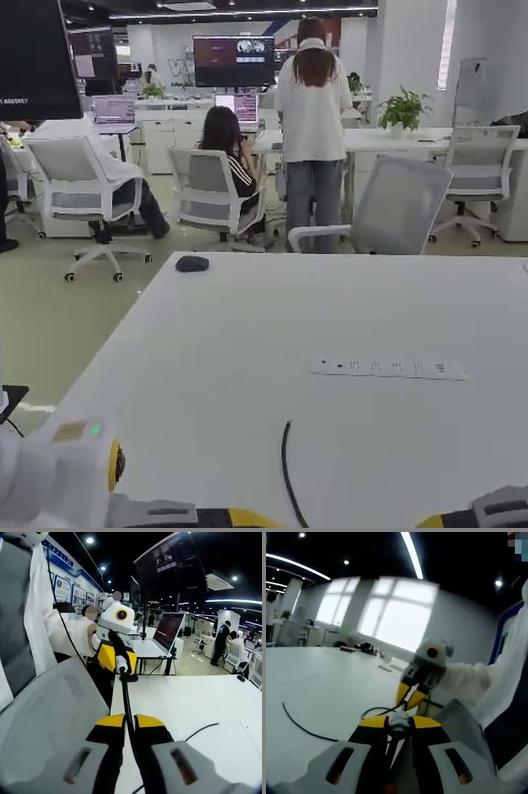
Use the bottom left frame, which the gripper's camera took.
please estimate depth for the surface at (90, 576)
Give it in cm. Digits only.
258.6

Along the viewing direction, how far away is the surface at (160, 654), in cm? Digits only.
60.6

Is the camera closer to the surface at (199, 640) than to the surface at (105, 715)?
No

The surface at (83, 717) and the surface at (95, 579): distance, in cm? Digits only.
407.3

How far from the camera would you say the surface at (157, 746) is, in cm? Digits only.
5.3

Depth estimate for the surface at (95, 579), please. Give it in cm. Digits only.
292.9

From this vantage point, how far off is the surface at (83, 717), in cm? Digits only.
27.3

